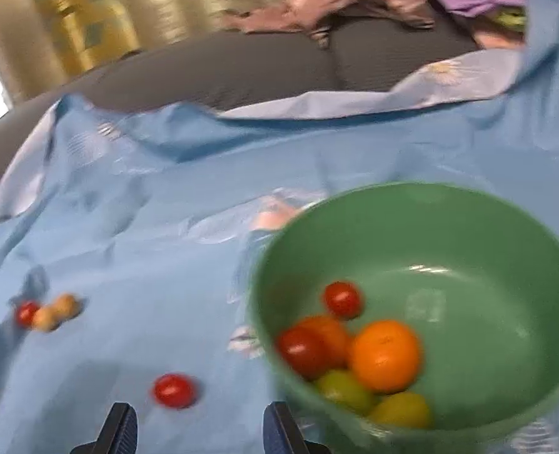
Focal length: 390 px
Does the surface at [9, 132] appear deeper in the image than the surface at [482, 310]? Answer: yes
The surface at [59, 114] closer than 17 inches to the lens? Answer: no
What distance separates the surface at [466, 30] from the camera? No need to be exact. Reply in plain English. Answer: From the viewpoint of this photo, the surface at [466, 30] is 23 inches away.
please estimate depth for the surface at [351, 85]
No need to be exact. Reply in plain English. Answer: The distance from the camera to the surface at [351, 85] comes out to 25 inches.
